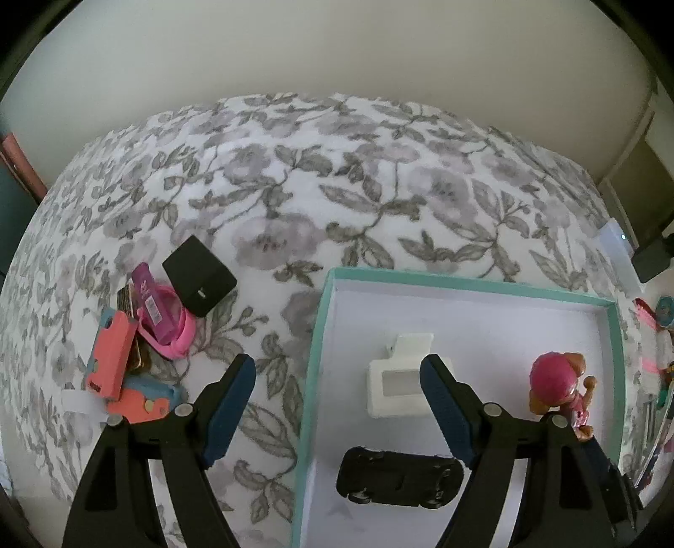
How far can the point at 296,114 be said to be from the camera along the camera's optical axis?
29.6cm

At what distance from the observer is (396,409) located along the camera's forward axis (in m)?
0.127

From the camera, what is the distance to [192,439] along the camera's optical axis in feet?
0.204

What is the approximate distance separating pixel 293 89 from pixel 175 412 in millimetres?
467

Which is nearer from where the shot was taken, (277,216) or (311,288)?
(311,288)

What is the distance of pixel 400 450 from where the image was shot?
0.142 meters

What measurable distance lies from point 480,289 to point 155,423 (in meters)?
0.201

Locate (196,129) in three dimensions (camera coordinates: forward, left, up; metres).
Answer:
(0.303, 0.218, 0.250)

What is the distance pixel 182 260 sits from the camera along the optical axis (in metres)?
0.175

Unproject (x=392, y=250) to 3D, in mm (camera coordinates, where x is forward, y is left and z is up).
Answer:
(204, -46, 31)

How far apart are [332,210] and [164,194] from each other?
20.6 centimetres

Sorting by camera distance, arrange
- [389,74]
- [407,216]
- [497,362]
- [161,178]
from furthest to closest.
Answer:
[389,74] → [161,178] → [407,216] → [497,362]

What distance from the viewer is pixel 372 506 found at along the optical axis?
126 millimetres

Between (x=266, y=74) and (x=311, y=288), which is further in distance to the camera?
(x=266, y=74)

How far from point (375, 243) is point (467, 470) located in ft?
0.625

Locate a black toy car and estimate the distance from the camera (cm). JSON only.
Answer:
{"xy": [400, 481], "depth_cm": 11.2}

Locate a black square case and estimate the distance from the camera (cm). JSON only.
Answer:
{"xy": [197, 276], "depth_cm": 16.7}

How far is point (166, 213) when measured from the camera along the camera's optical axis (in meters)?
0.230

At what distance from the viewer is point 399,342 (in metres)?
0.145
